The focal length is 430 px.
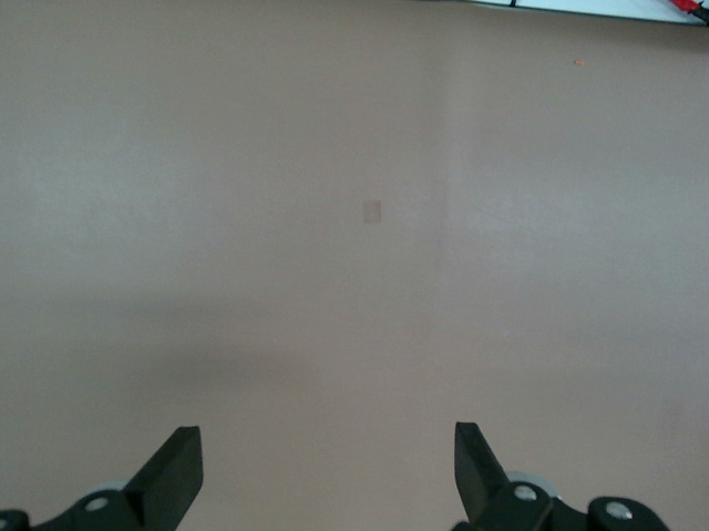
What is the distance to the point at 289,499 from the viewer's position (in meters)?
0.588

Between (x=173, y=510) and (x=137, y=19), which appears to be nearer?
(x=173, y=510)

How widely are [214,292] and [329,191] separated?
8.01 inches

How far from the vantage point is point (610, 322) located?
23.15 inches

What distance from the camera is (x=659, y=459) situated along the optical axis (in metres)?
0.599

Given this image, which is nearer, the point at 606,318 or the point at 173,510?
the point at 173,510

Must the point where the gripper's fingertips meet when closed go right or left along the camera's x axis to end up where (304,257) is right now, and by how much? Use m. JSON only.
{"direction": "left", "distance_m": 0.061}

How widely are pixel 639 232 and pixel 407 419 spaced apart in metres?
0.409

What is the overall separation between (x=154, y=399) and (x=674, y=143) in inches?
30.94

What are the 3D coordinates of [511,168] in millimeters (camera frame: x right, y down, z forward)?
(206, -137, 574)

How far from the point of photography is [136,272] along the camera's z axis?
56.6 centimetres

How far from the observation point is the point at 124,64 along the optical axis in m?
0.553

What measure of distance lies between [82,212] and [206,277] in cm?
18.3

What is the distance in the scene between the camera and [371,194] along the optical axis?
1.871 feet

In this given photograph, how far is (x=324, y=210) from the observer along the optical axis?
57.0 centimetres

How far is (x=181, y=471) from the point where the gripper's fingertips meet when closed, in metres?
0.055

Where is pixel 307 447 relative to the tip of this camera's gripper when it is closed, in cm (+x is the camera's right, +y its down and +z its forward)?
(-5.9, 18.0, 42.0)

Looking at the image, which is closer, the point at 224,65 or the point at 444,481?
the point at 224,65

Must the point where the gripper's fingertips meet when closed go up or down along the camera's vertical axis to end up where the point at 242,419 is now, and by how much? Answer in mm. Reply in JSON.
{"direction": "down", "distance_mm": 141}

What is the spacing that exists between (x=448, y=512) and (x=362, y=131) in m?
0.537

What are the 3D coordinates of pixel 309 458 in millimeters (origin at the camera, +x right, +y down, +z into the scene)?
(-66, 258, 585)

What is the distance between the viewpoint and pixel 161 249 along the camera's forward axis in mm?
566

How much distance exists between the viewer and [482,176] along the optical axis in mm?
574

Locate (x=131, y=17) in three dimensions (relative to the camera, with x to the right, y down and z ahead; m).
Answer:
(-0.293, -0.328, 0.550)

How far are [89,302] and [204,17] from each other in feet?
1.328
